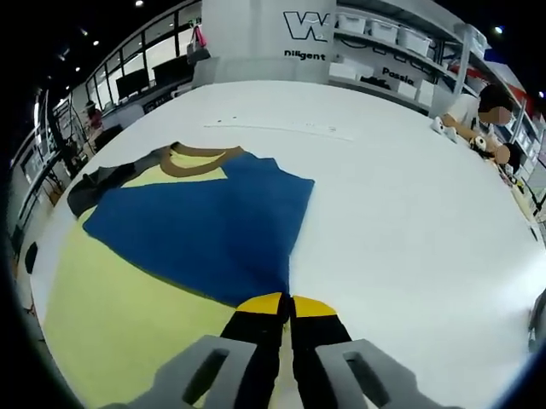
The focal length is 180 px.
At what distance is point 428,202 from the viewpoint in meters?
0.192

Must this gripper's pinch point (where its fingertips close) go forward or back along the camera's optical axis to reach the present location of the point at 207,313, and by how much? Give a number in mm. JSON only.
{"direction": "back", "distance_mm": 19}

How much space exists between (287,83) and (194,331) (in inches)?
35.01

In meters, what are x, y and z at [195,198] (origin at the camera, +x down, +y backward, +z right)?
(-0.015, -0.174, -0.093)

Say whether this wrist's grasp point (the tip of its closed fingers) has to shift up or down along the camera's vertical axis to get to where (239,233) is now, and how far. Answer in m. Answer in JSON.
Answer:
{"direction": "up", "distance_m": 0.039}

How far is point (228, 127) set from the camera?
307mm

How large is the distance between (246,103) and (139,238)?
43.0 centimetres

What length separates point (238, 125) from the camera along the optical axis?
31.0cm

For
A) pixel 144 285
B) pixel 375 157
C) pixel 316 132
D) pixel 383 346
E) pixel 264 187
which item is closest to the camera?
pixel 383 346

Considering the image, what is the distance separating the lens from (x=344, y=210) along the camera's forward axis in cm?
17.8

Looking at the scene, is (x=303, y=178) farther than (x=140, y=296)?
Yes

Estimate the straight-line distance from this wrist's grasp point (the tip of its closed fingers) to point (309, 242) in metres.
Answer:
0.041

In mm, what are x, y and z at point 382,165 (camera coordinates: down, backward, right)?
(-72, -236, 149)

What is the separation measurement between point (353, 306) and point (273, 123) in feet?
1.062

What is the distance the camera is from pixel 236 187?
186 mm

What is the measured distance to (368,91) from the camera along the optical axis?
1.638 metres

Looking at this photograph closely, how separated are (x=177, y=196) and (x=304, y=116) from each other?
304 mm

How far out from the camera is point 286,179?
0.645 ft

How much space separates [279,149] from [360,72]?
6.631 feet

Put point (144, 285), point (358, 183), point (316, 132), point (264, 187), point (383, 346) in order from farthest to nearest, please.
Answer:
point (316, 132), point (358, 183), point (264, 187), point (144, 285), point (383, 346)

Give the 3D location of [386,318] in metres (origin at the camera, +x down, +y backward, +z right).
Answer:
(0.083, -0.107, 0.080)

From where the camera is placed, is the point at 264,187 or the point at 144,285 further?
the point at 264,187

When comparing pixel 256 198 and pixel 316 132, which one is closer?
pixel 256 198

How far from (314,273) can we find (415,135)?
0.469 m

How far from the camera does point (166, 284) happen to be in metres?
0.119

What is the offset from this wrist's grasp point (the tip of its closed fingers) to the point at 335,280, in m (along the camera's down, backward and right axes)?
(-0.002, -0.003, 0.030)

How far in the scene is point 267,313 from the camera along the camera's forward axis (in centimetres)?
8.0
